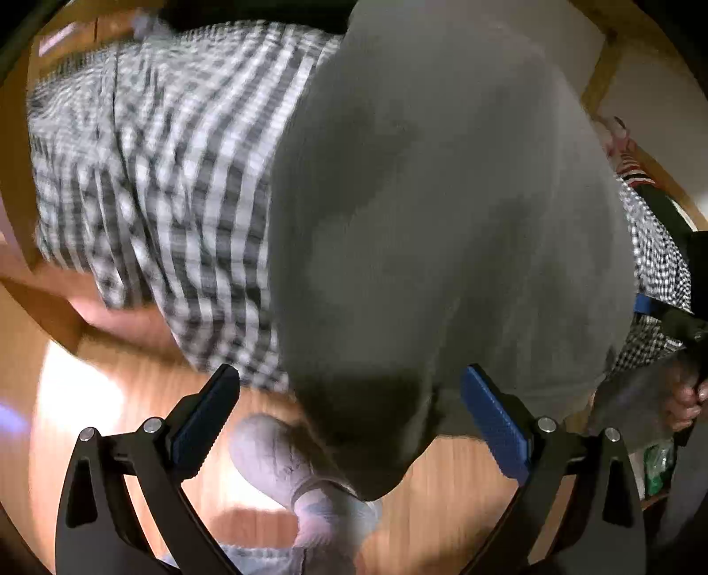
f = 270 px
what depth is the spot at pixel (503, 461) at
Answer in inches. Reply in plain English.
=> That's 2.7 inches.
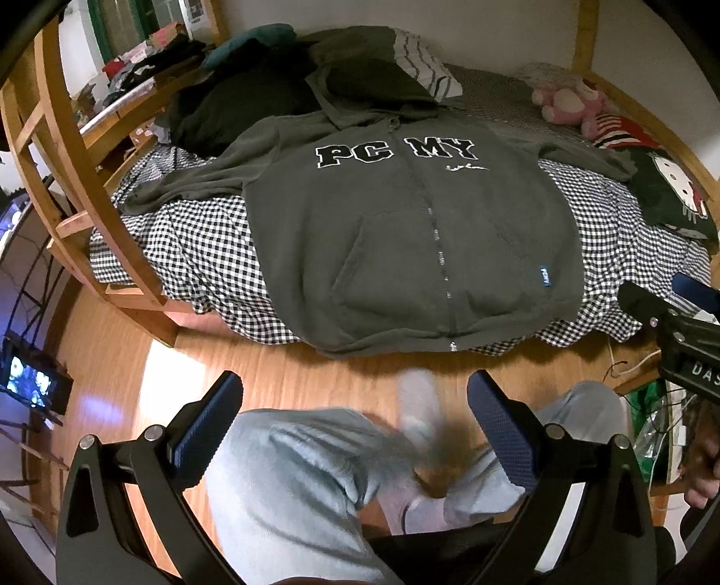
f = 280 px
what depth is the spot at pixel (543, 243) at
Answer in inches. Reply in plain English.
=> That's 15.3 inches.
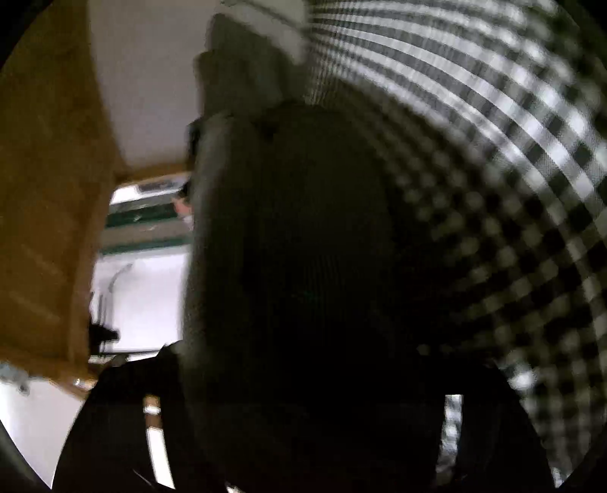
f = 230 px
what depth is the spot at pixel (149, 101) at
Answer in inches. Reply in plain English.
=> That's 31.8 inches.
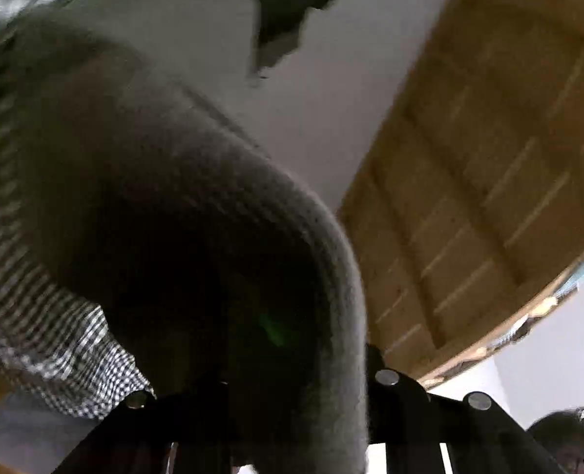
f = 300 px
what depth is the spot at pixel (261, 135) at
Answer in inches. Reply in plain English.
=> That's 60.1 inches.
